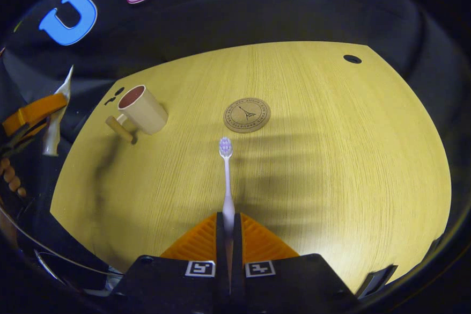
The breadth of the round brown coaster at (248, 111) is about 3.6 inches.
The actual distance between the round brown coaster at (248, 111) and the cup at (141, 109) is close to 8.6 inches.
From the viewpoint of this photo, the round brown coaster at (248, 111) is 13.1 inches away.
